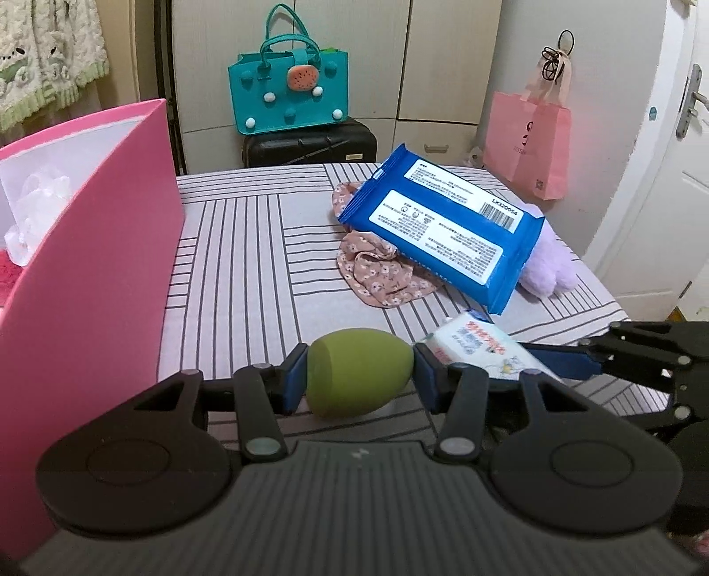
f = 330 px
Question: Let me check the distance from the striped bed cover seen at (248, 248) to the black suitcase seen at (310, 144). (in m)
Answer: 0.622

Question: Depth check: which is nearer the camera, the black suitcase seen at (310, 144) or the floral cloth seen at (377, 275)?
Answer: floral cloth

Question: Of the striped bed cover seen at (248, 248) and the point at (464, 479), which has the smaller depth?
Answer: point at (464, 479)

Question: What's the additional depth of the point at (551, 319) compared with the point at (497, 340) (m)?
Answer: 0.052

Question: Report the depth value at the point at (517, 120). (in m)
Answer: 0.816

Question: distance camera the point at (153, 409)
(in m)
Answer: 0.072

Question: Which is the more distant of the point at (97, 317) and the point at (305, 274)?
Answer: point at (305, 274)

